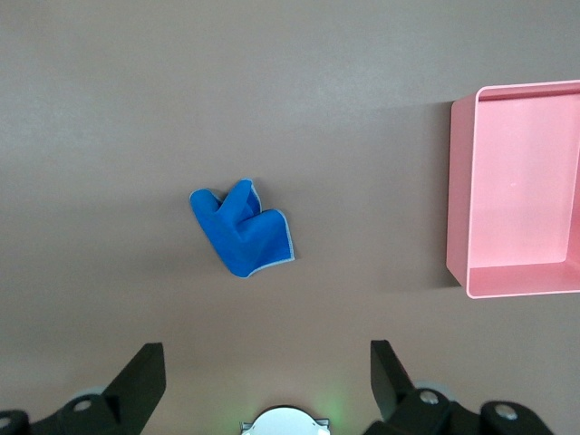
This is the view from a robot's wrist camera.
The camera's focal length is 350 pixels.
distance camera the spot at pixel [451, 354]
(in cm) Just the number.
68.9
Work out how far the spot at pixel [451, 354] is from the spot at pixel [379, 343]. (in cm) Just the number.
65.1
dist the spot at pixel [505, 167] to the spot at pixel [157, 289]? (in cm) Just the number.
66.8
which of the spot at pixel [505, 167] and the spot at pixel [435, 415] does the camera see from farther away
spot at pixel [505, 167]
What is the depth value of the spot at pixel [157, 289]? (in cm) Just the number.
66.7
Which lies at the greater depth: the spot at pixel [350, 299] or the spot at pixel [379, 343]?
spot at pixel [350, 299]
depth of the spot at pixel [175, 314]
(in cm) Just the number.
67.8
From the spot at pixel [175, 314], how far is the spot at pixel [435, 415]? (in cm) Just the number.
65.3
